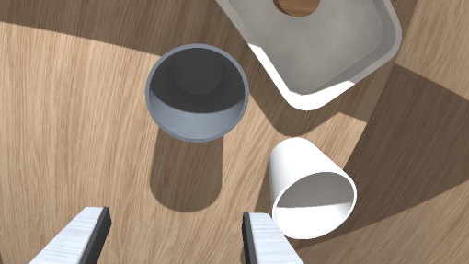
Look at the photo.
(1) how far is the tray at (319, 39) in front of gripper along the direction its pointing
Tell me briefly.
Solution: 21 centimetres more.
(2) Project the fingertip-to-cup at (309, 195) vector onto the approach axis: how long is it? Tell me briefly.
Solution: 19 centimetres forward.
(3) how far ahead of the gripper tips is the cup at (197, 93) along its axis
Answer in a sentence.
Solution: I'd say 21 centimetres.
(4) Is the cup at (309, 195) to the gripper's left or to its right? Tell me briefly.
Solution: Going by the photo, right.
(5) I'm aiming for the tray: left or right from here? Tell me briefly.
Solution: Right!
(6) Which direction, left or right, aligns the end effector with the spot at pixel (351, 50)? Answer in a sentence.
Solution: That's right.
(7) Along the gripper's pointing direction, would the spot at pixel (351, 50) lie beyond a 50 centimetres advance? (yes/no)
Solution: no
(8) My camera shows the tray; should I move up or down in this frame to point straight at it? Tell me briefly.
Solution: Up.
